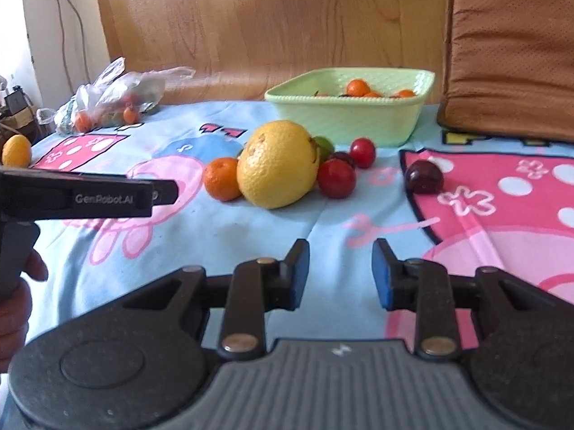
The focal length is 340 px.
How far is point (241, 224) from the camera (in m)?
0.242
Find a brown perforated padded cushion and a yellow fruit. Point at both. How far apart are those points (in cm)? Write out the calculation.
Brown perforated padded cushion: pixel (553, 50), depth: about 39.1 cm
Yellow fruit: pixel (278, 164), depth: about 22.5 cm
Difference in the image plane: about 39.0 cm
Depth difference = 39.1 - 22.5 = 16.6 cm
Distance = sqrt(difference in the image plane^2 + depth difference^2) = sqrt(39.0^2 + 16.6^2) = 42.4 cm
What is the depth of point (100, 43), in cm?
64.5
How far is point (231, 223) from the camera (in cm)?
24.3
